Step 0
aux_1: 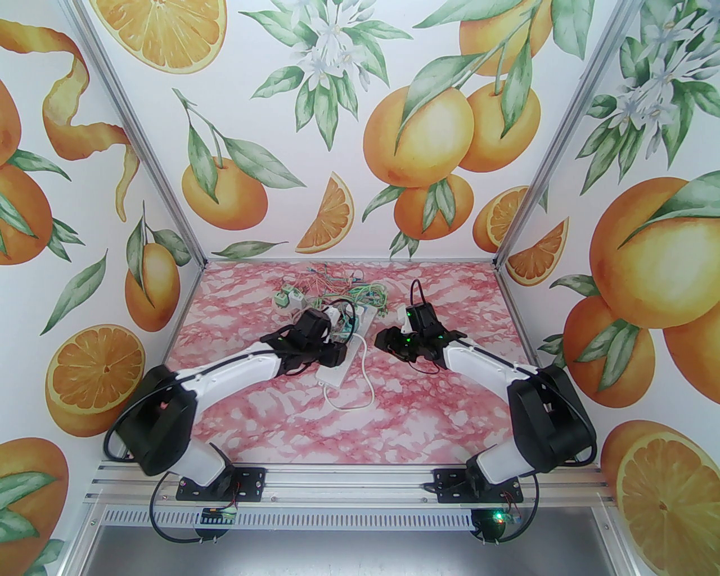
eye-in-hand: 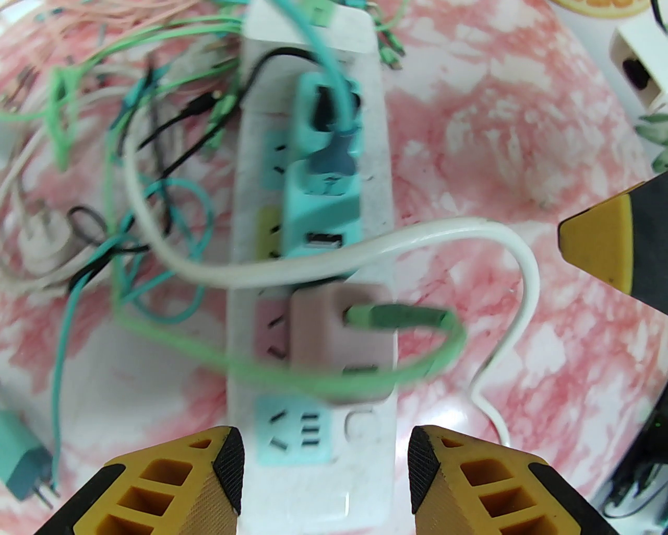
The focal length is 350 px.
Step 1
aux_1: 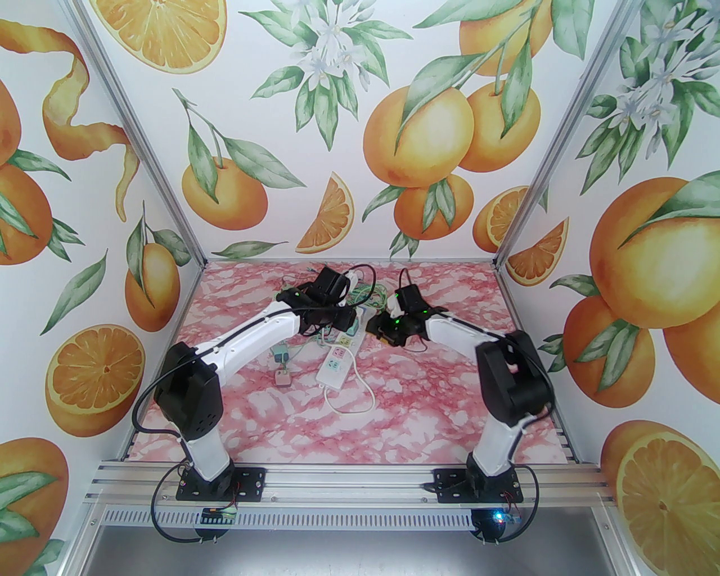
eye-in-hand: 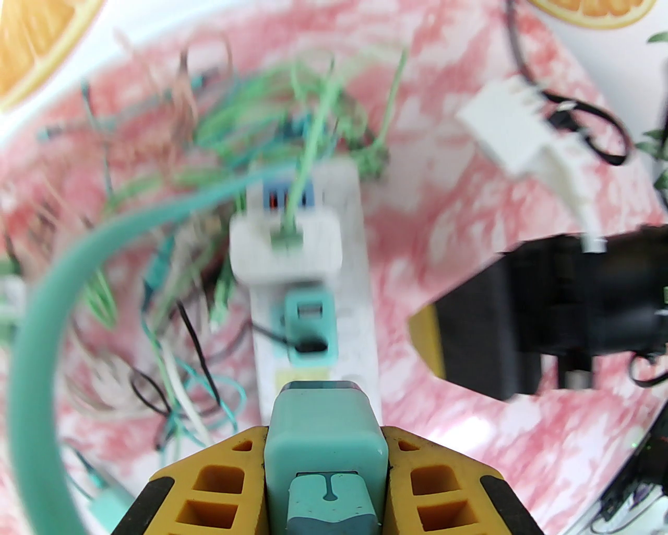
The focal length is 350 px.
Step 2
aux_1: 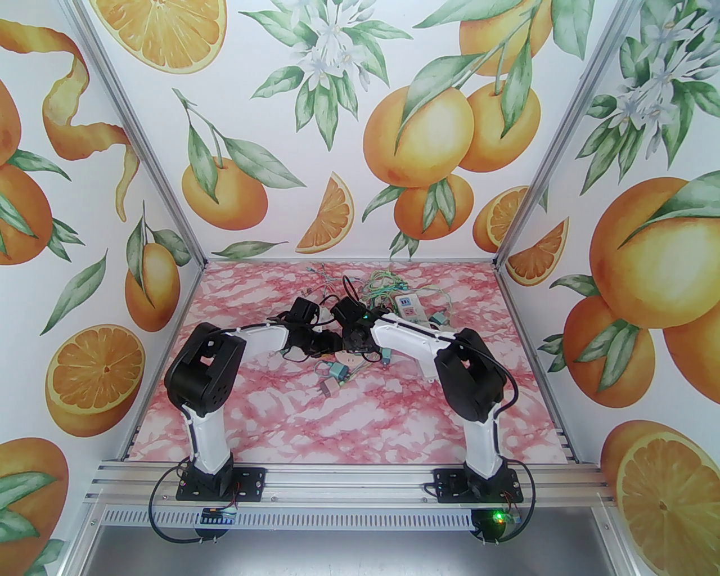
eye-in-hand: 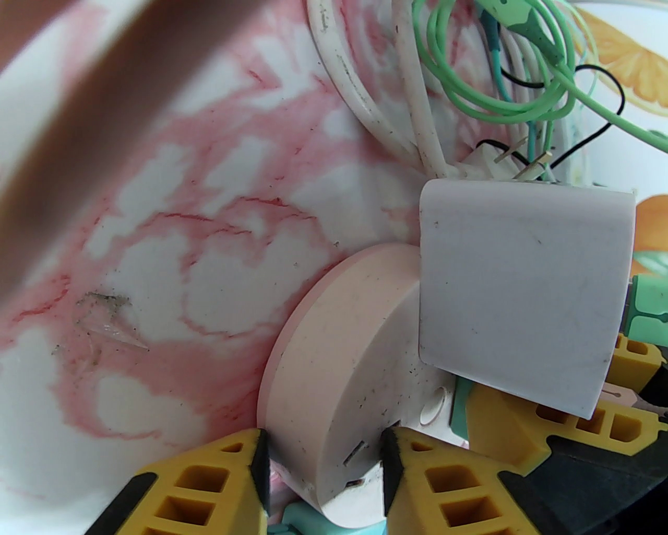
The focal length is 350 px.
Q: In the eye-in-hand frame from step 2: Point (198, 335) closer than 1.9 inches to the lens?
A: no
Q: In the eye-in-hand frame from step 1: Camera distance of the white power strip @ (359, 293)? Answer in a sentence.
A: The z-distance from the camera to the white power strip @ (359, 293) is 8.9 inches.
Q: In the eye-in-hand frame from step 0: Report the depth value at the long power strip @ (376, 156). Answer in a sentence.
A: The z-distance from the camera to the long power strip @ (376, 156) is 6.9 inches.
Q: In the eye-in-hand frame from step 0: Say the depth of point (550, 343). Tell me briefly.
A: The camera is separated from point (550, 343) by 8.5 inches.
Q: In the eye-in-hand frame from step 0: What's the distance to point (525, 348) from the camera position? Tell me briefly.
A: The image puts point (525, 348) at a depth of 8.3 inches.
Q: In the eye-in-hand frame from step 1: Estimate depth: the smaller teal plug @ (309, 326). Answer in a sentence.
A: The smaller teal plug @ (309, 326) lies at roughly 6.8 inches from the camera.
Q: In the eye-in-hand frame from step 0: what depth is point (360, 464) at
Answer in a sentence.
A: The estimated depth of point (360, 464) from the camera is 5.7 inches.
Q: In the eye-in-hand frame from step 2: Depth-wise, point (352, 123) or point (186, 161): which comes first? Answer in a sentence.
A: In the comparison between point (352, 123) and point (186, 161), the closer to the camera is point (186, 161).
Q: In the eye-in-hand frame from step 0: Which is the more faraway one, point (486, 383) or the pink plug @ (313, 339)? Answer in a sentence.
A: Of point (486, 383) and the pink plug @ (313, 339), the more remote from the camera is point (486, 383).
